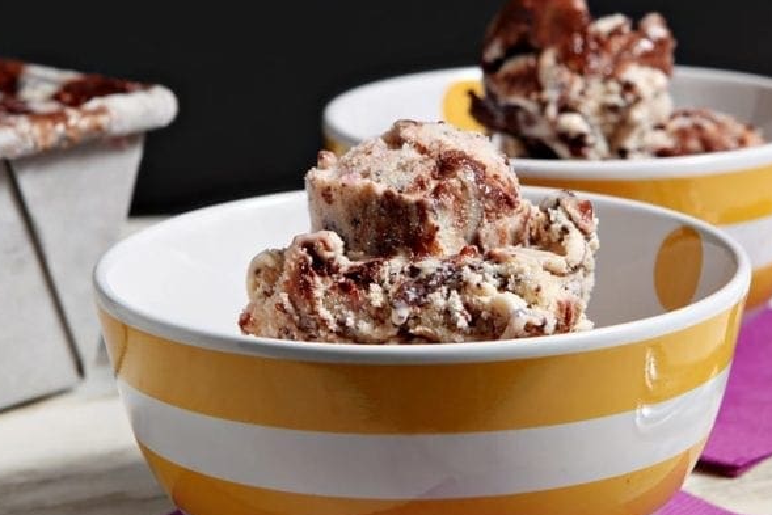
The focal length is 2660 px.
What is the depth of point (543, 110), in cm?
60.9
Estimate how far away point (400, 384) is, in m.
0.449
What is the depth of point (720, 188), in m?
0.598
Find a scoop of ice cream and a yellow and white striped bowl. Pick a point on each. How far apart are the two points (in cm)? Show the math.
Scoop of ice cream: pixel (430, 287), depth ≈ 47.6 cm
Yellow and white striped bowl: pixel (418, 410), depth ≈ 45.1 cm
Difference across the image ≈ 2.0 cm
Depth difference = 47.6 - 45.1 = 2.5 cm
Total distance = sqrt(difference across the image^2 + depth difference^2) = sqrt(2.0^2 + 2.5^2) = 3.2 cm
